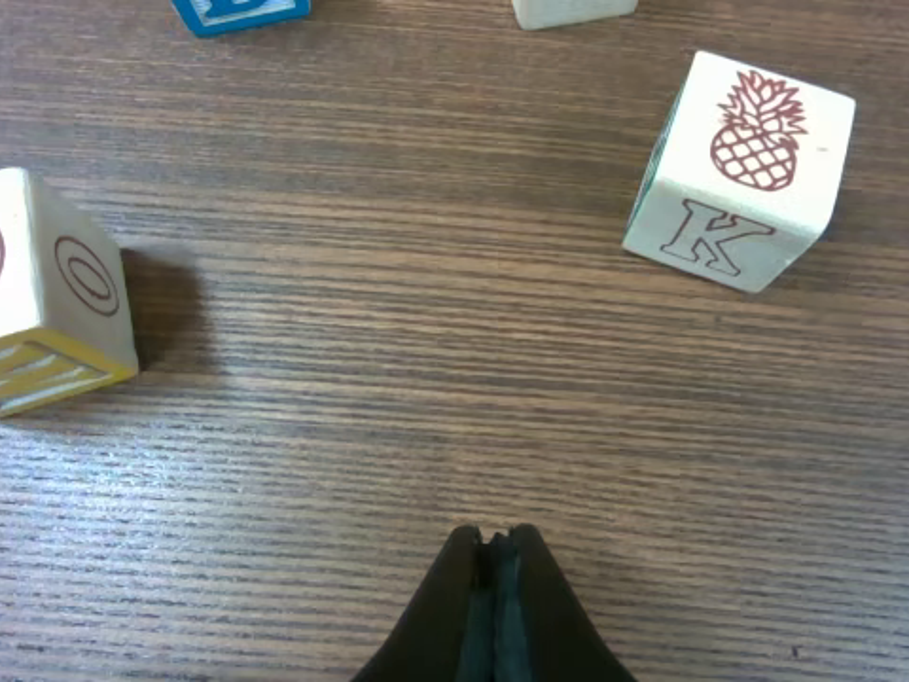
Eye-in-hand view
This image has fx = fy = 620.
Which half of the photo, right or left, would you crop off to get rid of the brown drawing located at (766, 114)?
right
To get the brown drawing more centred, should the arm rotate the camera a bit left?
no
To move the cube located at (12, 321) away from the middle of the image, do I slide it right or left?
left
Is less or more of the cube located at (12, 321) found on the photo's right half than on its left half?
less
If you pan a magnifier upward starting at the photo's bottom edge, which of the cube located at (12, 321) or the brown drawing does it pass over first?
the cube
